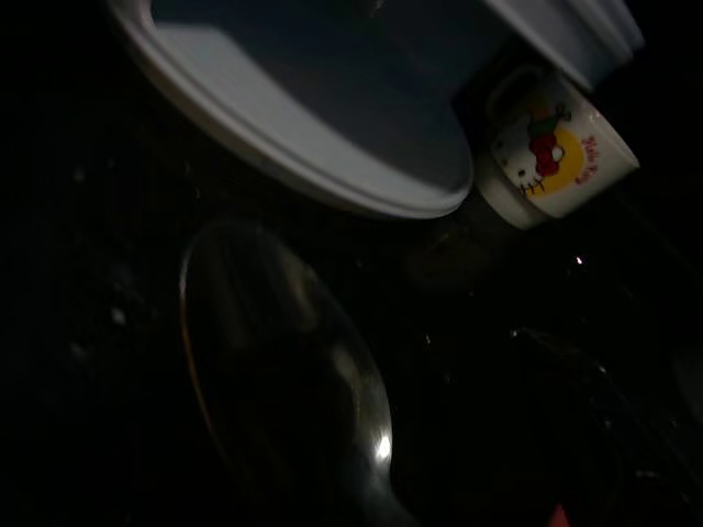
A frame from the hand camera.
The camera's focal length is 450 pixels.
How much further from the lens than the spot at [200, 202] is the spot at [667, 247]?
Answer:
9.1 in
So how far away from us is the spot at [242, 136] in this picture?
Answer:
6.6 in
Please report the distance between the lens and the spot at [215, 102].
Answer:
6.5 in
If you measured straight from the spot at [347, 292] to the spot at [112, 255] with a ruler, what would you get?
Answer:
2.8 in
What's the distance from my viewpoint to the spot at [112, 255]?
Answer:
4.8 in
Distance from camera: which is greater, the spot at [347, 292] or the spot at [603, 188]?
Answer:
the spot at [603, 188]
